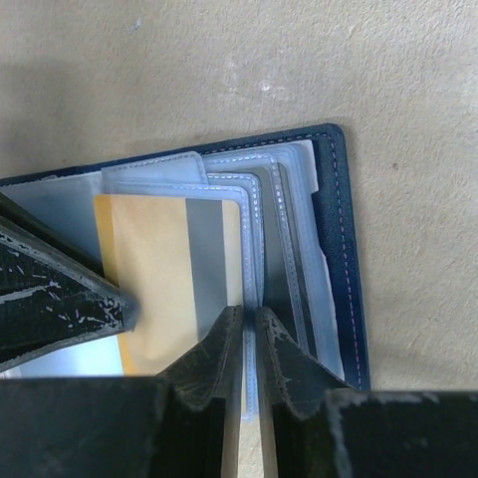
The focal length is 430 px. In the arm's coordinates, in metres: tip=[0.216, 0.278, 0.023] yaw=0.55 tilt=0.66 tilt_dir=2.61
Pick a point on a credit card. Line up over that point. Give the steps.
Credit card: at (159, 279)
Spot straight below the gripper: (266, 304)
Error right in the image ≈ -0.037 m
Error up in the image ≈ 0.010 m
Image right, in the arm's axes = (cos(yaw), sin(yaw)) = (cos(0.55), sin(0.55)) = (0.853, 0.523)
Image up, in the arm's axes = (-sin(yaw), cos(yaw)) = (-0.523, 0.853)
Move = error right × image right + error up × image up = -0.037 × (0.853, 0.523) + 0.010 × (-0.523, 0.853) = (-0.037, -0.011) m
New position = tip + move = (0.216, 0.278) + (-0.037, -0.011) = (0.179, 0.267) m
Length of the move = √((-0.037)² + (-0.011)²) = 0.039 m
Already lined up (within 0.02 m)? 0.039 ≥ 0.02, so no
